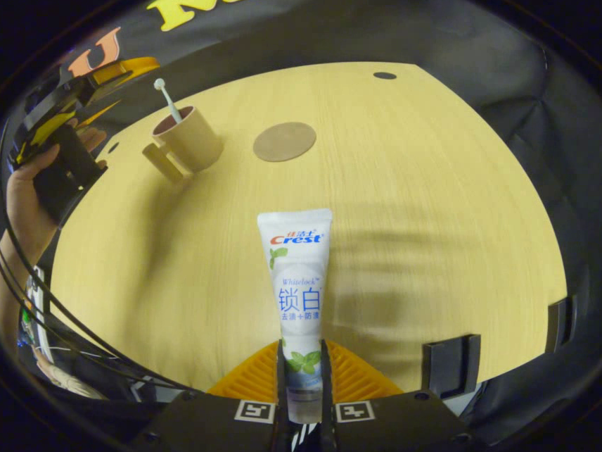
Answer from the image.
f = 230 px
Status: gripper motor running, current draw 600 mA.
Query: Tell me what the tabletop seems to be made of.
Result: Light wood or wood-grain laminate
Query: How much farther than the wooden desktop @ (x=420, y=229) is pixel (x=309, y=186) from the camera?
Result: 2.0 inches
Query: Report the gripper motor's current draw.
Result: The gripper motor is drawing 600 mA.
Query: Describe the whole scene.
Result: A gripper with yellow-orange fingers holds a white Crest toothpaste tube over a light wood-grain table. A beige mug with a toothbrush in it and a flat round coaster are farther back on the table. At the left, a hand holds another dark device with yellow-orange parts, and dark material surrounds the table.
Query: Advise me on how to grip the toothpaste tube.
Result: Hold it gently but securely, since squeezing too hard could deform the tube or push paste out.
